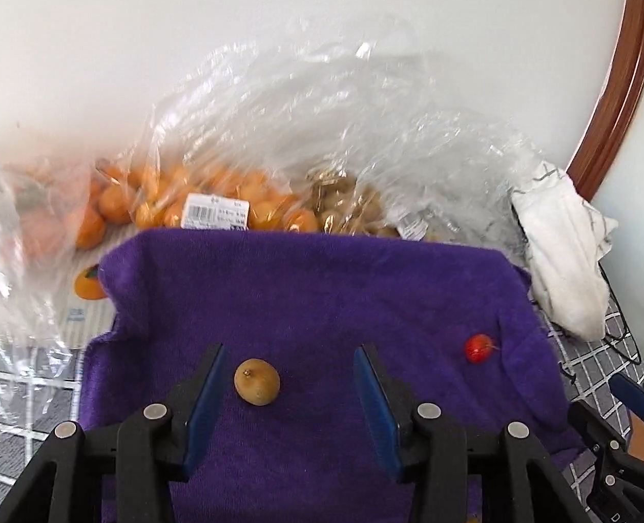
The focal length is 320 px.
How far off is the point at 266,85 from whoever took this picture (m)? Close to 0.238 metres.
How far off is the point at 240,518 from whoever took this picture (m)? Close to 0.126 metres.
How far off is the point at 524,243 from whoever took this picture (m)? Close to 0.341 metres.
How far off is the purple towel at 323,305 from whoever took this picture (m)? Close to 0.236 metres.
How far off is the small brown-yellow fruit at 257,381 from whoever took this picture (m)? Close to 0.165 metres.
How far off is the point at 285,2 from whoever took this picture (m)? Close to 0.216 metres.
